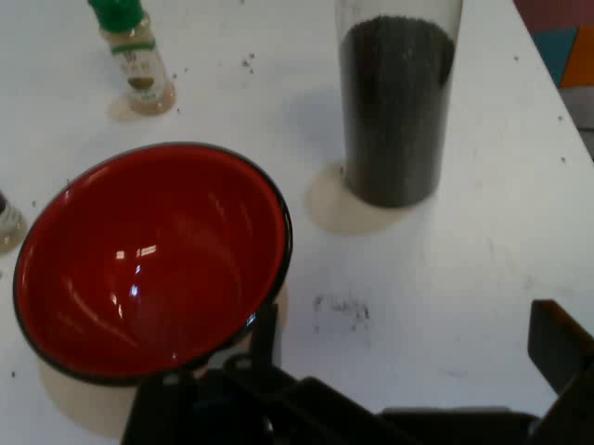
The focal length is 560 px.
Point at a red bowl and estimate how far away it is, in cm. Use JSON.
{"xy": [140, 269], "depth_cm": 36.9}
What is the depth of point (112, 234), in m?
0.36
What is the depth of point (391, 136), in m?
0.33
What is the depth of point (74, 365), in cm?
27.7
